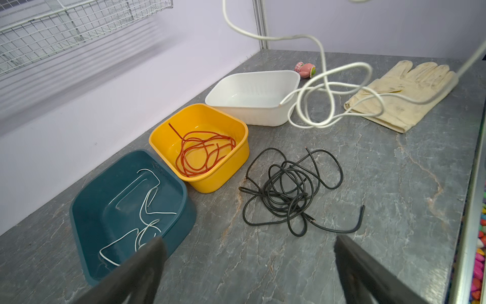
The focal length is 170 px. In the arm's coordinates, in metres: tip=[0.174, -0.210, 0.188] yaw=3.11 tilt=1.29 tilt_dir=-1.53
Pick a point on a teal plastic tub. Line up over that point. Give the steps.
Teal plastic tub: at (107, 204)
Going straight down, the gripper lands at: (278, 301)
Gap right in the picture ≈ -0.354 m
Gap up in the picture ≈ 0.167 m
Picture right, in the arm's axes = (cos(yaw), sin(yaw)) = (cos(3.11), sin(3.11)) = (-1.000, 0.032)
Picture up, in the arm's axes = (-sin(yaw), cos(yaw)) = (-0.032, -1.000)
Move = gap right * picture right + gap up * picture up = -0.354 * (-1.000, 0.032) + 0.167 * (-0.032, -1.000) = (0.349, -0.178) m
Goal = tip + move = (0.174, -0.210) + (0.349, -0.178) = (0.523, -0.388) m
Length of the move = sqrt(0.349^2 + (-0.178)^2) = 0.392 m
Lined up to begin with (within 0.02 m)? 0.392 >= 0.02, so no
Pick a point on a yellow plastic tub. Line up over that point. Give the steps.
Yellow plastic tub: at (198, 117)
Going straight down, the gripper lands at: (278, 301)
Gap right in the picture ≈ -0.169 m
Gap up in the picture ≈ 0.382 m
Picture right, in the arm's axes = (cos(yaw), sin(yaw)) = (cos(3.11), sin(3.11)) = (-1.000, 0.032)
Picture up, in the arm's axes = (-sin(yaw), cos(yaw)) = (-0.032, -1.000)
Move = gap right * picture right + gap up * picture up = -0.169 * (-1.000, 0.032) + 0.382 * (-0.032, -1.000) = (0.157, -0.387) m
Goal = tip + move = (0.174, -0.210) + (0.157, -0.387) = (0.331, -0.597) m
Length of the move = sqrt(0.157^2 + (-0.387)^2) = 0.418 m
Lined up to begin with (within 0.02 m)? 0.418 >= 0.02, so no
